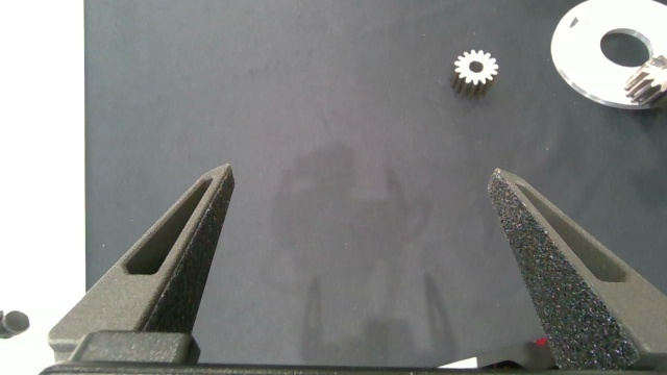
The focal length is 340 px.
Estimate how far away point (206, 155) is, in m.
0.372
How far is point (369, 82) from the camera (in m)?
0.379
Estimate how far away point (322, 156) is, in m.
0.357
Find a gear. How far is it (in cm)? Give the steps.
Location: (475, 71)
Opposite edges: (469, 94), (479, 50)
Apparent span = √((479 − 469)² + (94 − 50)²) = 45 px
Real span ≈ 4.6 cm
Distance from the camera = focal length × real span ÷ apparent span = 340 × 4.6 ÷ 45 = 34.8 cm
